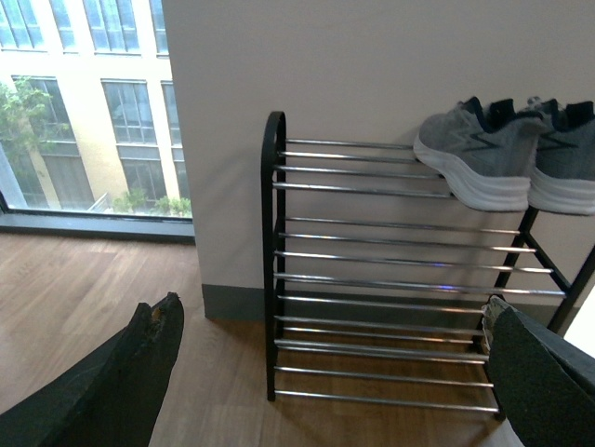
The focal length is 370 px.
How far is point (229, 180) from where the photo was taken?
0.67 m

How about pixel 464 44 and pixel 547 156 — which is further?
pixel 464 44

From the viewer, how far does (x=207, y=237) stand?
76.4cm

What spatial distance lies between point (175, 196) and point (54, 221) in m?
0.47

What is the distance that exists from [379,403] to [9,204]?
1.47 meters

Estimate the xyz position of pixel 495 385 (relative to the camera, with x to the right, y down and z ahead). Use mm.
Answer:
(50, 40, 93)

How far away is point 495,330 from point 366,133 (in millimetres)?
537

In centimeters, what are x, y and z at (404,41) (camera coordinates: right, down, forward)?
(15.5, -26.9, 53.1)

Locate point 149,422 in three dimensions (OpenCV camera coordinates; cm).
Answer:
(-3.4, 4.4, 8.3)

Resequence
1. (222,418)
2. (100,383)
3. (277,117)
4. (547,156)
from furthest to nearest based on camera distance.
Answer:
(222,418) > (277,117) > (547,156) > (100,383)

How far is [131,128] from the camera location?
1160mm

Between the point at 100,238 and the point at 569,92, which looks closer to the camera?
the point at 569,92

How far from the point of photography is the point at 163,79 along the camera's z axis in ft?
3.48

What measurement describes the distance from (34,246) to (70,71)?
0.58 m

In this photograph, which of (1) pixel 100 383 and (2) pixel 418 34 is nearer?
(1) pixel 100 383

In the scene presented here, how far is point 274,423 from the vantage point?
700 millimetres

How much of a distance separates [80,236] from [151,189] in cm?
29.4

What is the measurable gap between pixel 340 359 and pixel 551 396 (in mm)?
764

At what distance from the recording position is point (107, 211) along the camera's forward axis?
1.36 meters

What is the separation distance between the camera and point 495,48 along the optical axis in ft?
1.72

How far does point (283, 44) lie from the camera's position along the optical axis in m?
0.55

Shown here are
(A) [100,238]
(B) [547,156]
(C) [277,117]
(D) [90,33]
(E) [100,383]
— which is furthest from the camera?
(A) [100,238]

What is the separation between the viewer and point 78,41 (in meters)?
1.01
